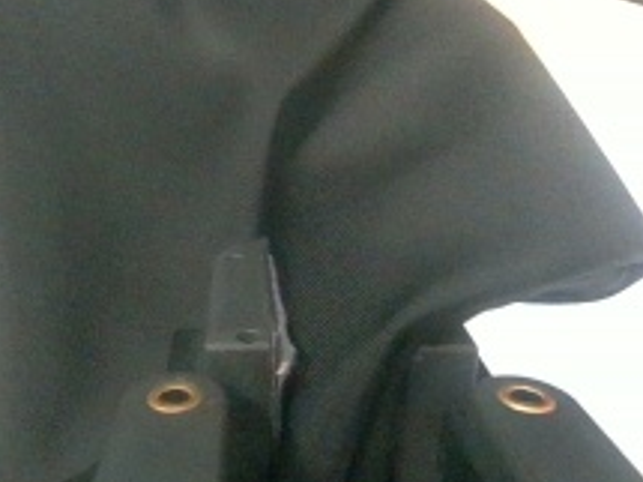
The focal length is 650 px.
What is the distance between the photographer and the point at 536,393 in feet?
0.24

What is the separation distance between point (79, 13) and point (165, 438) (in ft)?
0.28

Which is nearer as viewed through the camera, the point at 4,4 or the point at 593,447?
the point at 593,447

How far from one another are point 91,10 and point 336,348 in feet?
0.25

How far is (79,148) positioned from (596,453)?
0.307 feet

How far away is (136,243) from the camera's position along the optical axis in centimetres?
11.3

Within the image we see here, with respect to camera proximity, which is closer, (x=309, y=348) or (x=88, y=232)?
(x=309, y=348)

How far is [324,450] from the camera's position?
8.1cm

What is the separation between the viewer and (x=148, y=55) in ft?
0.38

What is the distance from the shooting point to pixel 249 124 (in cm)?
11.1

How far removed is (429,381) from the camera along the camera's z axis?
80mm

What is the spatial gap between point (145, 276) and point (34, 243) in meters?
0.02

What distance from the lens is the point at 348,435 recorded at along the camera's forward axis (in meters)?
0.08

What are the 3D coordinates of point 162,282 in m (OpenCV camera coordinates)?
(-0.028, 0.007, 0.111)

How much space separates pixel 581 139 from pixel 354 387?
52mm

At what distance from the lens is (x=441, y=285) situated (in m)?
0.09

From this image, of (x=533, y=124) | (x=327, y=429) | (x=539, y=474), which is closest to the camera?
(x=539, y=474)

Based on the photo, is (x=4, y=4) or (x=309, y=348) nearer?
(x=309, y=348)

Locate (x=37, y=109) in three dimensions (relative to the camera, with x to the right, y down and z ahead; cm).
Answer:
(-5.1, -2.4, 11.3)

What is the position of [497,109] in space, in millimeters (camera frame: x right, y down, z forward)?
(27, -20, 105)

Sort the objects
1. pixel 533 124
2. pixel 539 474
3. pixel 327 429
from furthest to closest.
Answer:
pixel 533 124, pixel 327 429, pixel 539 474

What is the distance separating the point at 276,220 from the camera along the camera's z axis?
10.6 cm
